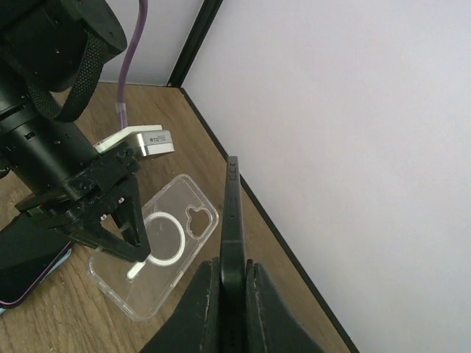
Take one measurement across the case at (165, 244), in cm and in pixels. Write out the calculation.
True size ≈ 14.7 cm
Endpoints: (109, 297), (210, 203)
Size in the image = √((210 - 109)² + (297 - 203)²) = 138 px
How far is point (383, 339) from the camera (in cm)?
53.8
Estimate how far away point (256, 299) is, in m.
0.07
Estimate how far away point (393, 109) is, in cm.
46.7
